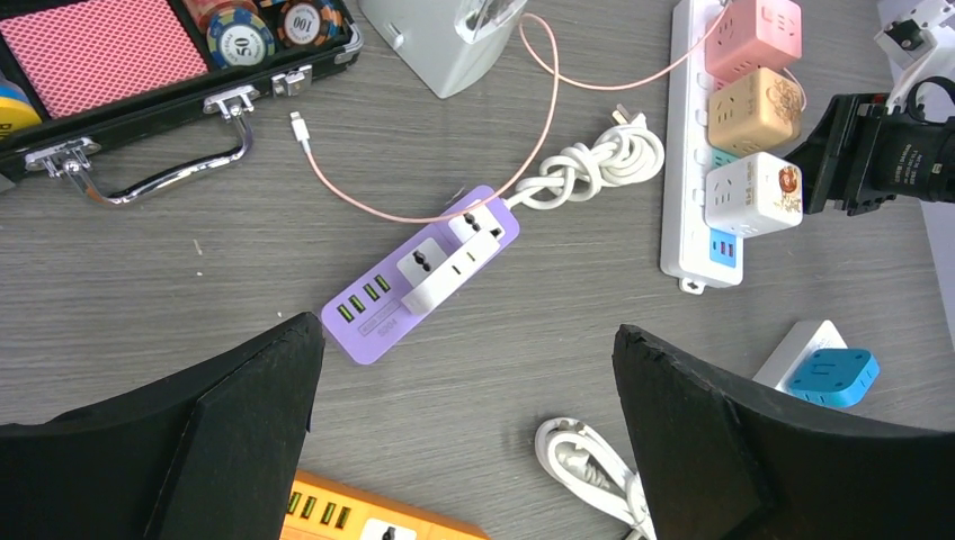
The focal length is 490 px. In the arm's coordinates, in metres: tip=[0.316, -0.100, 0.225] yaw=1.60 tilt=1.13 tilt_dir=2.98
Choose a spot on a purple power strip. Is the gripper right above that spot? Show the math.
Purple power strip: at (366, 315)
Spot straight below the gripper: (364, 355)
Gap right in the picture ≈ 0.000 m
Gap up in the picture ≈ 0.026 m
Picture right, in the arm's axes = (cos(yaw), sin(yaw)) = (cos(1.60), sin(1.60)) = (-0.029, 1.000)
Picture up, in the arm's axes = (-sin(yaw), cos(yaw)) = (-1.000, -0.029)
Move = gap right × picture right + gap up × picture up = 0.000 × (-0.029, 1.000) + 0.026 × (-1.000, -0.029) = (-0.026, -0.001) m
Target = tip + move = (0.316, -0.100) + (-0.026, -0.001) = (0.290, -0.101) m
Distance to move = √((-0.026)² + (-0.001)²) = 0.026 m
Lined up (within 0.02 m)? 0.026 ≥ 0.02, so no
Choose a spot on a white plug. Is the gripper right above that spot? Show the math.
White plug: at (465, 261)
Spot straight below the gripper: (364, 355)
Gap right in the picture ≈ 0.047 m
Gap up in the picture ≈ 0.054 m
Picture right, in the arm's axes = (cos(yaw), sin(yaw)) = (cos(1.60), sin(1.60)) = (-0.029, 1.000)
Picture up, in the arm's axes = (-sin(yaw), cos(yaw)) = (-1.000, -0.029)
Move = gap right × picture right + gap up × picture up = 0.047 × (-0.029, 1.000) + 0.054 × (-1.000, -0.029) = (-0.055, 0.045) m
Target = tip + move = (0.316, -0.100) + (-0.055, 0.045) = (0.261, -0.055) m
Distance to move = √((-0.055)² + 0.045²) = 0.071 m
Lined up (within 0.02 m)? 0.071 ≥ 0.02, so no
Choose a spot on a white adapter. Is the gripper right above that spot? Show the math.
White adapter: at (753, 186)
Spot straight below the gripper: (364, 355)
Gap right in the picture ≈ 0.305 m
Gap up in the picture ≈ 0.142 m
Picture right, in the arm's axes = (cos(yaw), sin(yaw)) = (cos(1.60), sin(1.60)) = (-0.029, 1.000)
Picture up, in the arm's axes = (-sin(yaw), cos(yaw)) = (-1.000, -0.029)
Move = gap right × picture right + gap up × picture up = 0.305 × (-0.029, 1.000) + 0.142 × (-1.000, -0.029) = (-0.151, 0.301) m
Target = tip + move = (0.316, -0.100) + (-0.151, 0.301) = (0.165, 0.201) m
Distance to move = √((-0.151)² + 0.301²) = 0.337 m
Lined up (within 0.02 m)? 0.337 ≥ 0.02, so no
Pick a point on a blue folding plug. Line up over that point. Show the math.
Blue folding plug: at (833, 377)
Spot straight below the gripper: (364, 355)
Gap right in the picture ≈ 0.404 m
Gap up in the picture ≈ -0.015 m
Picture right, in the arm's axes = (cos(yaw), sin(yaw)) = (cos(1.60), sin(1.60)) = (-0.029, 1.000)
Picture up, in the arm's axes = (-sin(yaw), cos(yaw)) = (-1.000, -0.029)
Move = gap right × picture right + gap up × picture up = 0.404 × (-0.029, 1.000) + (-0.015) × (-1.000, -0.029) = (0.003, 0.404) m
Target = tip + move = (0.316, -0.100) + (0.003, 0.404) = (0.319, 0.304) m
Distance to move = √(0.003² + 0.404²) = 0.404 m
Already lined up (within 0.02 m)? 0.404 ≥ 0.02, so no
